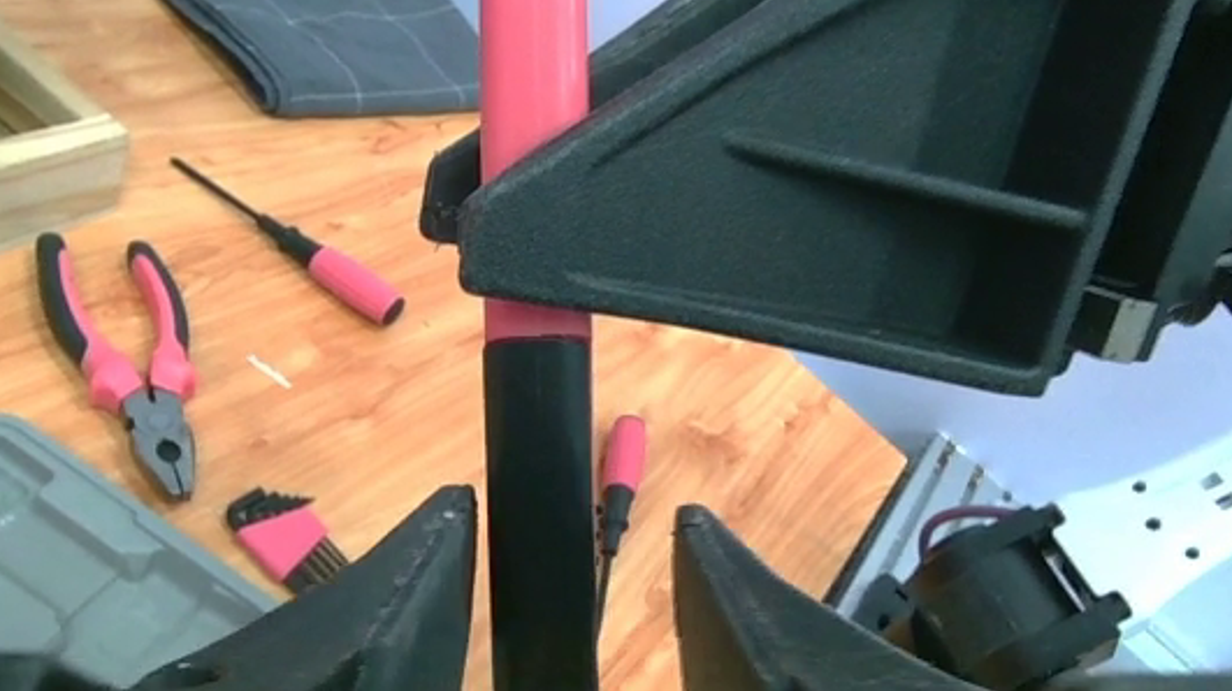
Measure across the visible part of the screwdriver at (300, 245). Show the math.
Actual size ~ 16.2 cm
Edge pixels: (179, 157), (397, 316)
Size in pixels = sqrt((397 - 179)**2 + (316 - 157)**2) = 270 px
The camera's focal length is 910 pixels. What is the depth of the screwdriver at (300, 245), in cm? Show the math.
Distance from the camera = focal length * actual size / size in pixels = 910 * 16.2 / 270 = 54.6 cm
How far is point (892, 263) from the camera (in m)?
0.12
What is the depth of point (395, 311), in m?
0.51
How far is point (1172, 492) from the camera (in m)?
0.39
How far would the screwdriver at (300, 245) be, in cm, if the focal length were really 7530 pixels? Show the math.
Distance from the camera = focal length * actual size / size in pixels = 7530 * 16.2 / 270 = 451.8 cm
